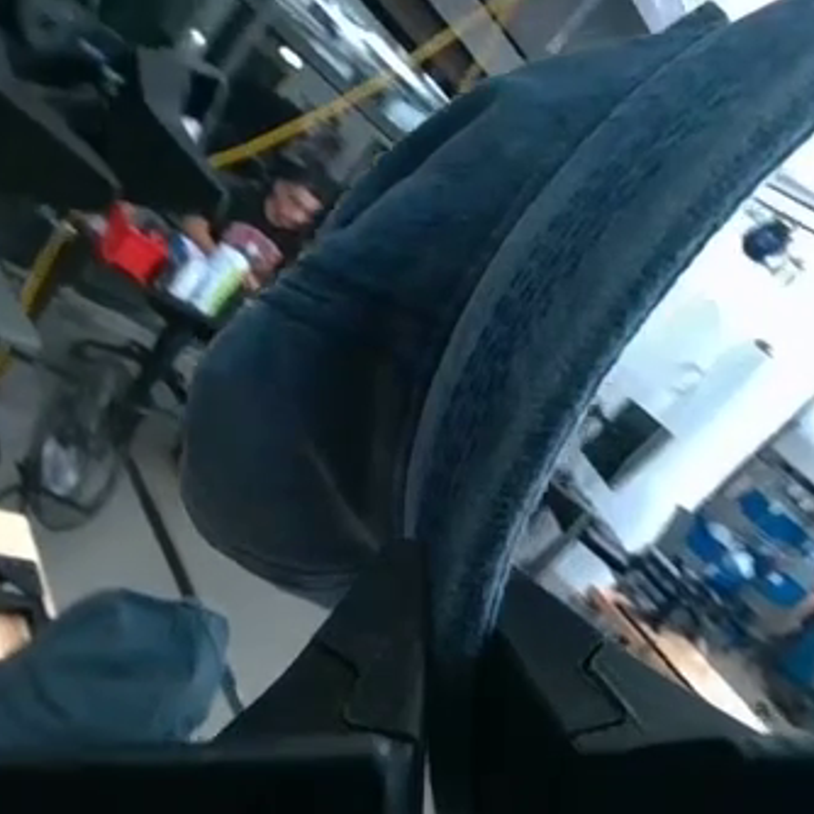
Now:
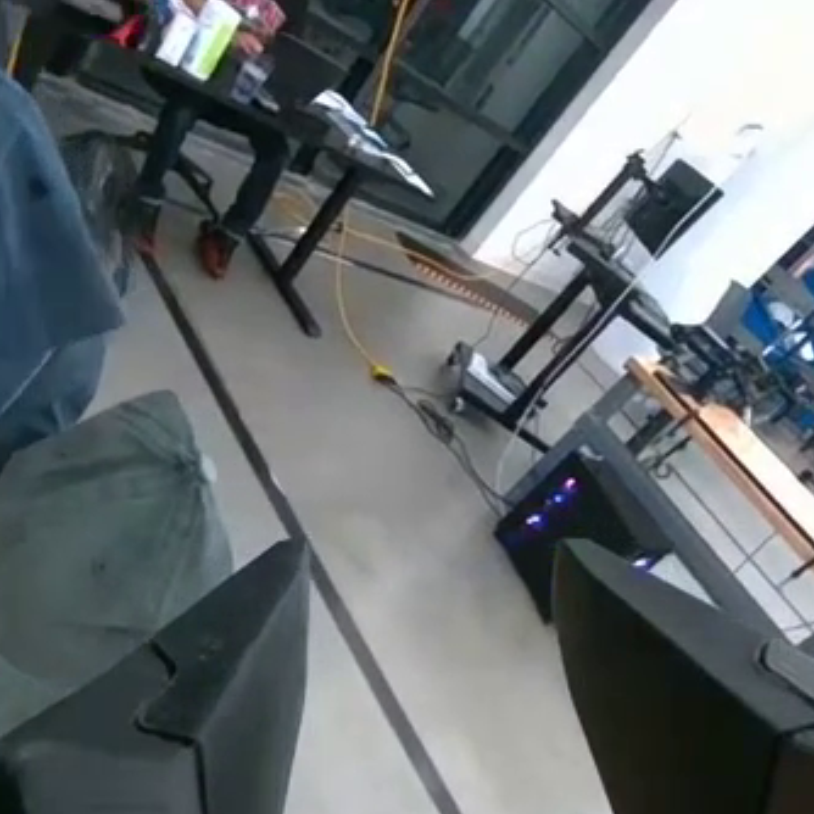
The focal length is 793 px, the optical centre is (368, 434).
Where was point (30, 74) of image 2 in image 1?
[45, 296]
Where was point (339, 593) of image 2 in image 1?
out of view
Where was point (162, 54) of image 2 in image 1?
[173, 290]
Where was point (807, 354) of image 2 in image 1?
[747, 573]
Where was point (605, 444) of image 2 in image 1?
hidden
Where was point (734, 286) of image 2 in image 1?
[679, 510]
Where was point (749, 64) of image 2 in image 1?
[683, 313]
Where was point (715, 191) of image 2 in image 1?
[663, 431]
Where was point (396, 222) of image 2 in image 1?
hidden
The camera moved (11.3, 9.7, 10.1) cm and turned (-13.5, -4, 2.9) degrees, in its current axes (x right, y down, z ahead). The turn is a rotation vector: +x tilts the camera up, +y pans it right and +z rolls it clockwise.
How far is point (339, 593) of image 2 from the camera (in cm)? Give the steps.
Same point in image 1: out of view, so can't triangulate
Estimated depth ≈ 237.2 cm
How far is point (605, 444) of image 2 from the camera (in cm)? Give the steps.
Same point in image 1: hidden, so can't triangulate
Estimated depth ≈ 312.3 cm
